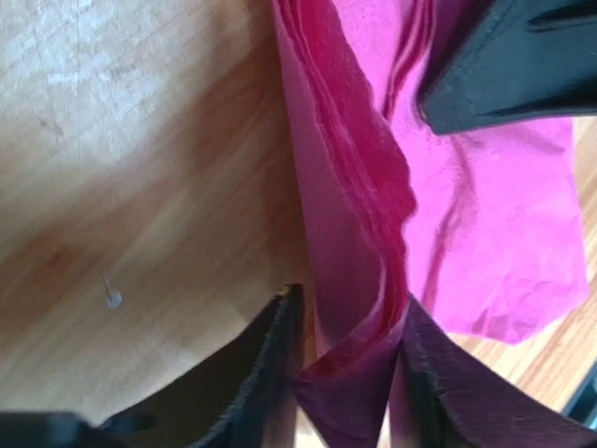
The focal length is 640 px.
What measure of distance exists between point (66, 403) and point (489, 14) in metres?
0.120

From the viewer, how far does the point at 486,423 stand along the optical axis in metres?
0.071

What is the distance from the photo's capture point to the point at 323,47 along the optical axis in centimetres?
12.3

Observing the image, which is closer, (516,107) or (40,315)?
(40,315)

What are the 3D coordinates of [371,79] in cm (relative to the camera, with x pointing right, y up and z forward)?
(1.7, 3.4, 14.6)

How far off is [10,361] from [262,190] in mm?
60

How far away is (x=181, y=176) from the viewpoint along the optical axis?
0.128 meters

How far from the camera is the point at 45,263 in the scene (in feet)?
0.383

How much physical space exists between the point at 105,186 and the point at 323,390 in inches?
2.18

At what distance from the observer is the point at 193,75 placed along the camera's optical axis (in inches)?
4.82

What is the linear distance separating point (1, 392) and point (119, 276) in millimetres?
29

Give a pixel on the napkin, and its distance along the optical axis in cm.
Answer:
(475, 201), 18.5 cm

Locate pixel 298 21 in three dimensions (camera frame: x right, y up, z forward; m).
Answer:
(0.000, 0.039, 0.122)

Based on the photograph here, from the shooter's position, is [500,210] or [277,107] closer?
[277,107]

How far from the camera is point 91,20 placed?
10.7 centimetres

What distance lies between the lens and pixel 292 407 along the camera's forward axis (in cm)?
12.0

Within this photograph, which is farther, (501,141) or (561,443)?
(501,141)

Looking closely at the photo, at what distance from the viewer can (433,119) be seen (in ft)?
0.520
